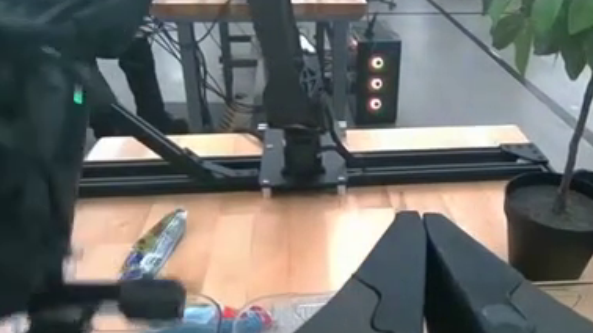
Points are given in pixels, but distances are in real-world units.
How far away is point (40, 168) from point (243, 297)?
1.095 ft

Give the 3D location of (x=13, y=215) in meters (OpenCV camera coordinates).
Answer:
(-0.136, 0.024, 0.271)

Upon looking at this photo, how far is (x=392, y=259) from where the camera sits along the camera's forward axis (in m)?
0.081

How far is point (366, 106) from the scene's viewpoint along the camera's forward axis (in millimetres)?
2758

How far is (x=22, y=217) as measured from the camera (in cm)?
27.3

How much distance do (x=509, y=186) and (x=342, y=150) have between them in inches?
10.76

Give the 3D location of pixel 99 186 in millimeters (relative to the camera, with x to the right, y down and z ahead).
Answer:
(-269, 27, 756)

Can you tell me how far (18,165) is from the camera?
0.898 feet

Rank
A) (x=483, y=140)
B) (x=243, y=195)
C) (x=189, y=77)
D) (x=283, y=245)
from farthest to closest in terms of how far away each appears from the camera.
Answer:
(x=189, y=77) → (x=483, y=140) → (x=243, y=195) → (x=283, y=245)

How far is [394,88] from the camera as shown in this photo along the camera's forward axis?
2.724 meters

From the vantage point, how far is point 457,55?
3.876m

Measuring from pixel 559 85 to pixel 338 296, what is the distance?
147.44 inches

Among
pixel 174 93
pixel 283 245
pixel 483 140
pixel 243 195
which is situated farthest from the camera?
pixel 174 93

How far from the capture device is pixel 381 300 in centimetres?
6.7

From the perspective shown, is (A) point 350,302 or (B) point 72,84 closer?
(A) point 350,302

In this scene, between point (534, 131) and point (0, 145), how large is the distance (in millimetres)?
2817

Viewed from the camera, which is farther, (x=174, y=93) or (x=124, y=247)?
(x=174, y=93)

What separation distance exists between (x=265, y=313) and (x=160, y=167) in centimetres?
33.4

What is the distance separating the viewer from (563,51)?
0.367 metres

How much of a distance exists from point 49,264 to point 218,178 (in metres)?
0.469

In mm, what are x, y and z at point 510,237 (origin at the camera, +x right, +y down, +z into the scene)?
(245, 82, 553)

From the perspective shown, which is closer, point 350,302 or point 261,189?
point 350,302

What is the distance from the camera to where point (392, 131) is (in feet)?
2.939
